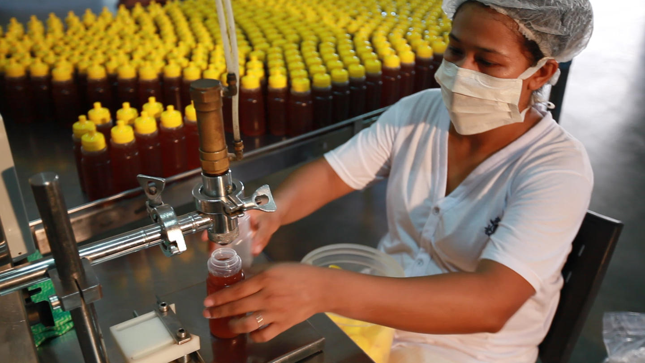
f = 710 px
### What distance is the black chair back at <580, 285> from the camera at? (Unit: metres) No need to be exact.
1.2

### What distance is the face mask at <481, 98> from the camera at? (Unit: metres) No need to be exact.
1.2

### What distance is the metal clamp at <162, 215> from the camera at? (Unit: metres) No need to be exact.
0.8

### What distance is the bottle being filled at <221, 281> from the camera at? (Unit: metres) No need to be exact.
1.0

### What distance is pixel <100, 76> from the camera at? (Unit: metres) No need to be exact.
1.7

